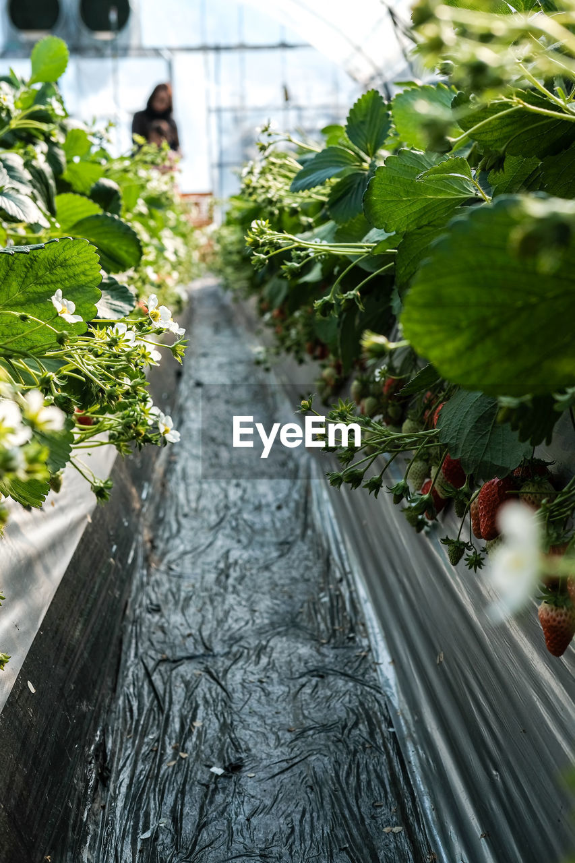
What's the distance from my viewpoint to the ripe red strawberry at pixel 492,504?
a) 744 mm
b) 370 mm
a
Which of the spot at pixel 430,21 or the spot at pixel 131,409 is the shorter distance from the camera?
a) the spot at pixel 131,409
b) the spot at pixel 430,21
b
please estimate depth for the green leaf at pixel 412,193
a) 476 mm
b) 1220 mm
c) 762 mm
c
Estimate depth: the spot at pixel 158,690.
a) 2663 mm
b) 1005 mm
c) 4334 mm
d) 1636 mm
b
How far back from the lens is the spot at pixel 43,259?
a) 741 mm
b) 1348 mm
a
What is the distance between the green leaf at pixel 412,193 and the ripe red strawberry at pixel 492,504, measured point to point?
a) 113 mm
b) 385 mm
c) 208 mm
c
